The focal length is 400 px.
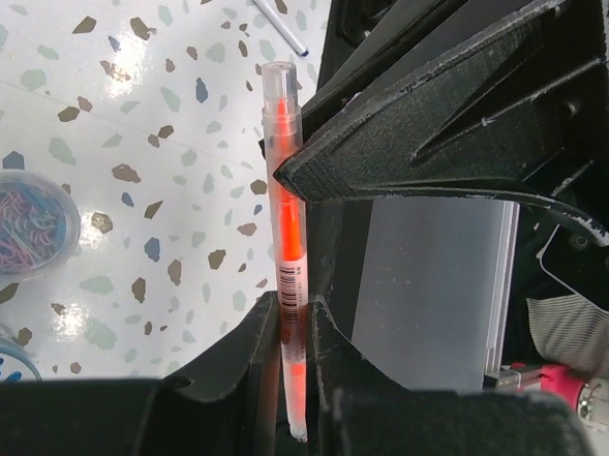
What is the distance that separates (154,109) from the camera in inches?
12.21

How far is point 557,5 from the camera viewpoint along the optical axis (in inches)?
3.37

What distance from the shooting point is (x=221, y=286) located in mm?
356

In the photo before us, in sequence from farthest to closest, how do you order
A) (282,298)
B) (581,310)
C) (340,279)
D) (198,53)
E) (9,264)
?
(581,310) > (340,279) > (198,53) > (9,264) > (282,298)

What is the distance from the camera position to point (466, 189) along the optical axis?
11.7 centimetres

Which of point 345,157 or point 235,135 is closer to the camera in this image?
point 345,157

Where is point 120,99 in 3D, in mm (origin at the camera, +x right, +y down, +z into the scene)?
(-133, -92, 294)

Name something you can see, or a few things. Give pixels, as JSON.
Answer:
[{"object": "clear orange pen", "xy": [285, 210]}]

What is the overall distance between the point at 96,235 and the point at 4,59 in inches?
4.68

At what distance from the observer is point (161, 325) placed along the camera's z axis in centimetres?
32.1

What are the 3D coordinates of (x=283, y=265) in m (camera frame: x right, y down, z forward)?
(-0.006, 0.011, 0.123)

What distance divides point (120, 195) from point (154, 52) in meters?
0.113

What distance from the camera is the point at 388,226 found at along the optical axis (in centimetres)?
50.9

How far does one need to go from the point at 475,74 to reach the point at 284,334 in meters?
0.094

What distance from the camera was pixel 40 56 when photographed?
10.24 inches

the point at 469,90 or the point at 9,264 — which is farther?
the point at 9,264

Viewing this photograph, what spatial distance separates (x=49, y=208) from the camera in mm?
227

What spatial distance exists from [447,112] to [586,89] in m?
0.037
